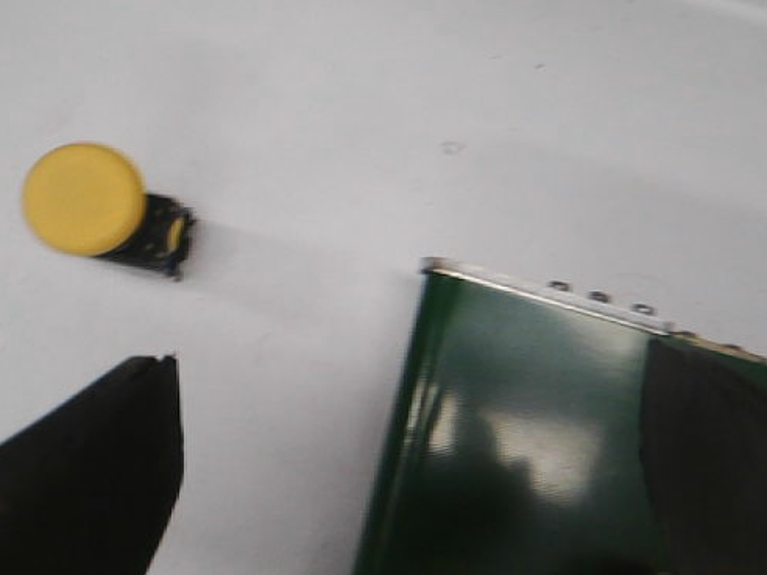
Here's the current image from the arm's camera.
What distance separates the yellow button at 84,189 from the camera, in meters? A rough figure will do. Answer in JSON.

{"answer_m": 0.24}

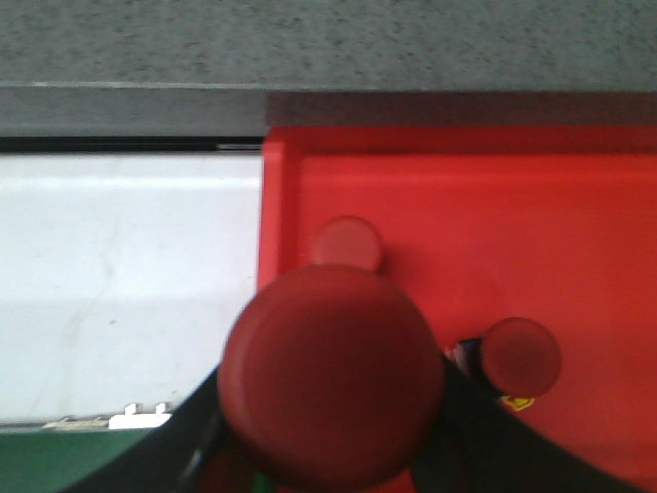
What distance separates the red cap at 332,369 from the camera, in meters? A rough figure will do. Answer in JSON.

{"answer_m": 0.08}

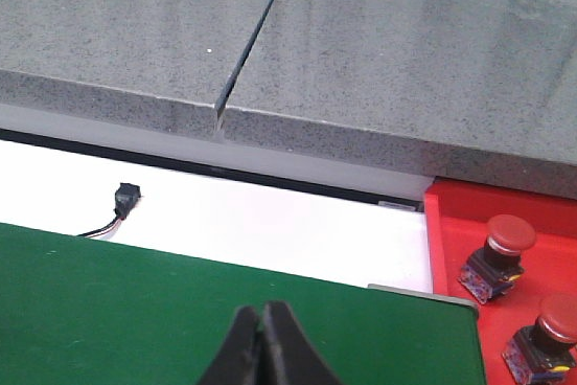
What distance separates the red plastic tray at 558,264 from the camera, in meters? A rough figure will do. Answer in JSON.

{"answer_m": 0.50}

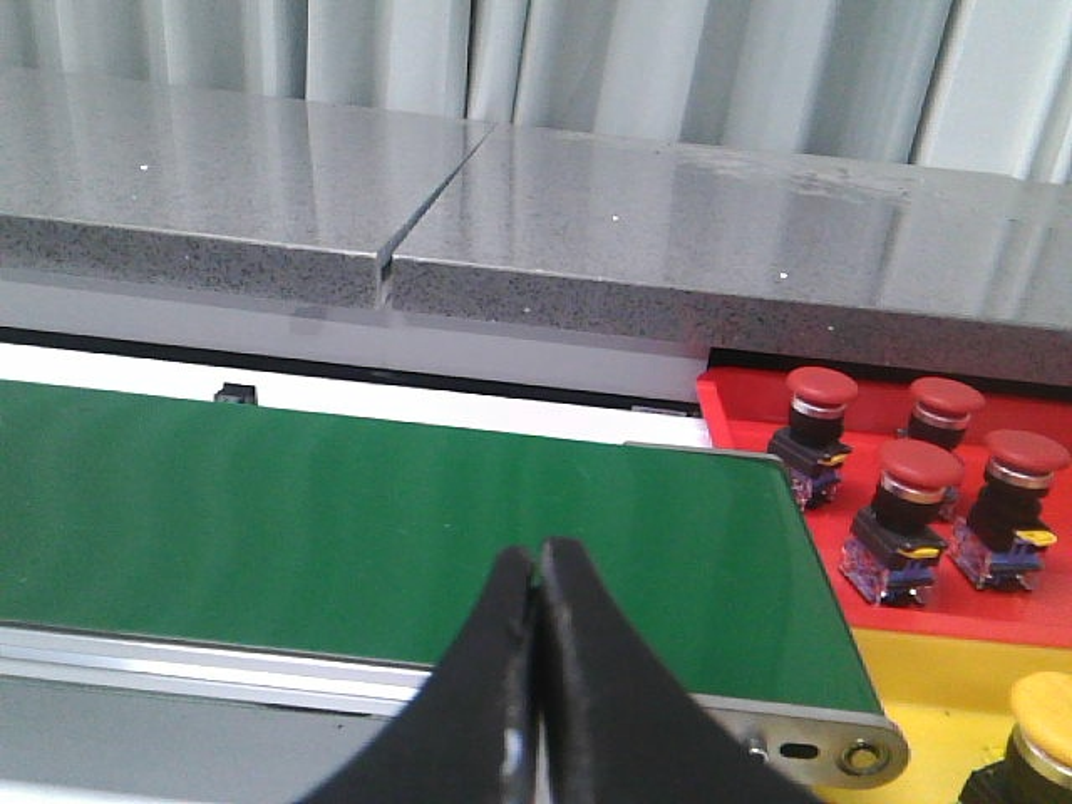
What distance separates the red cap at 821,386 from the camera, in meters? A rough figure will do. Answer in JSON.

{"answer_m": 0.45}

